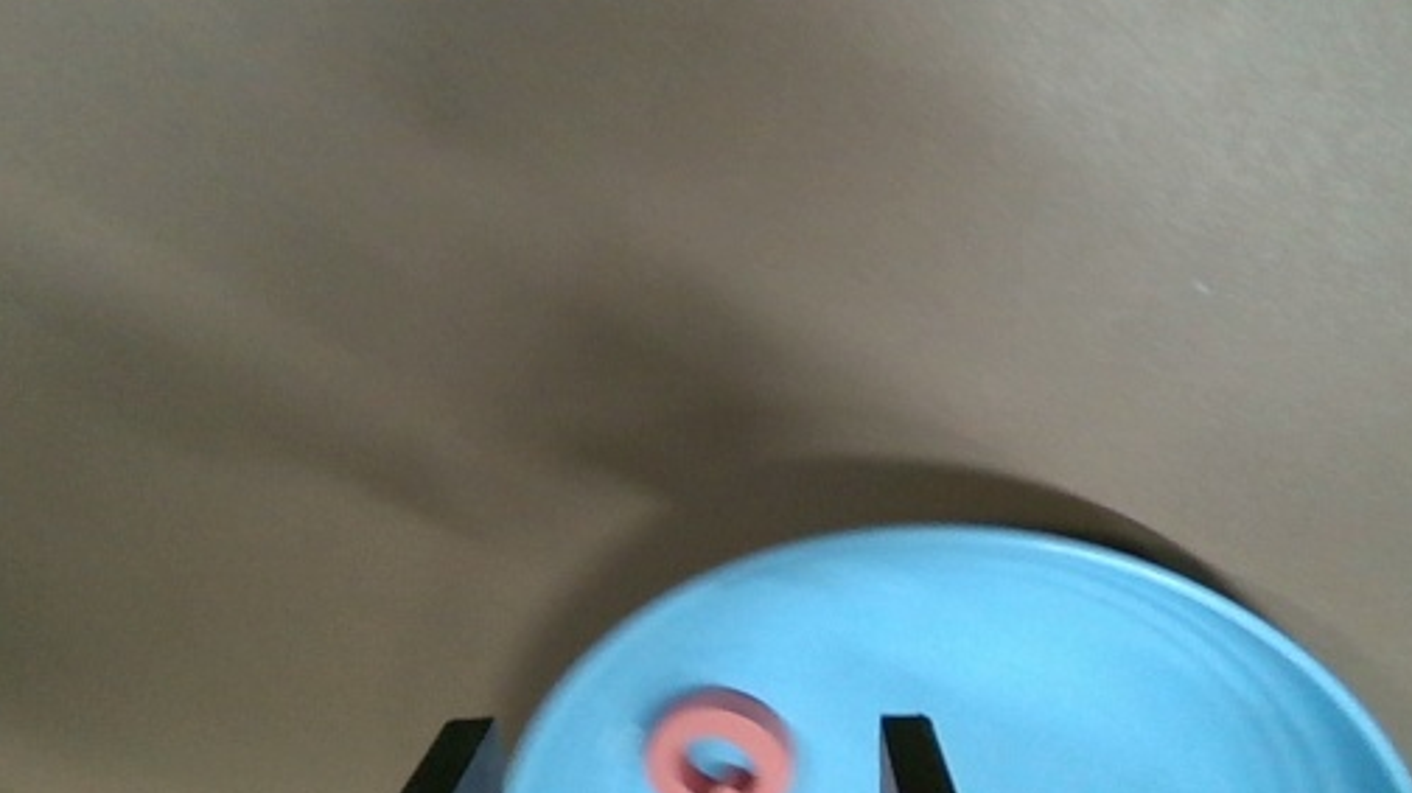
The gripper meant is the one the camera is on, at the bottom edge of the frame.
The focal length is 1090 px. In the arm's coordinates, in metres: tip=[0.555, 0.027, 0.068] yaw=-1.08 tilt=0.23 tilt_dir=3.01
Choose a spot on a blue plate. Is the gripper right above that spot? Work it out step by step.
Blue plate: at (1259, 757)
Where the gripper would land: (745, 567)
Error right in the image ≈ 0.108 m
Error up in the image ≈ -0.042 m
Image right, in the arm's axes = (cos(yaw), sin(yaw)) = (cos(-1.08), sin(-1.08)) = (0.471, -0.882)
Image up, in the arm's axes = (-sin(yaw), cos(yaw)) = (0.882, 0.471)
Move = error right × image right + error up × image up = 0.108 × (0.471, -0.882) + (-0.042) × (0.882, 0.471) = (0.014, -0.115) m
Target = tip + move = (0.555, 0.027) + (0.014, -0.115) = (0.569, -0.088) m
Length of the move = √(0.014² + (-0.115)²) = 0.116 m
Lined up (within 0.02 m)? 0.116 ≥ 0.02, so no
